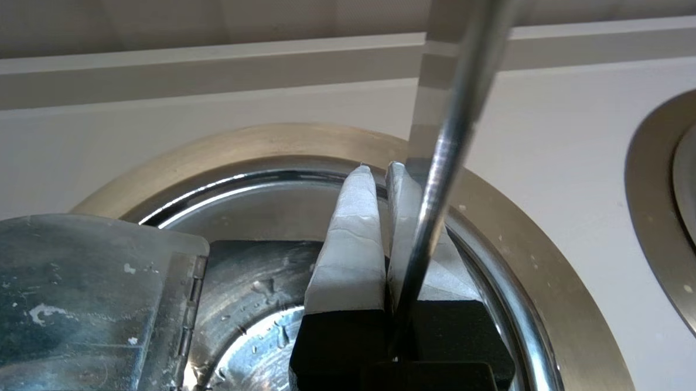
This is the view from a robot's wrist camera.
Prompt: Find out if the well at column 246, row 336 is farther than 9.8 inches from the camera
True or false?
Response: false

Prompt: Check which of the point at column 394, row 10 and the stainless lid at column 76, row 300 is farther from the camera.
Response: the point at column 394, row 10

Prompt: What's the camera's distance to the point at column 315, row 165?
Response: 23.0 centimeters

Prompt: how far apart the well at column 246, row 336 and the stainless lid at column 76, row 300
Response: 7.1 centimeters

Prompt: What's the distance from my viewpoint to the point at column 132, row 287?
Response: 16.1 centimeters

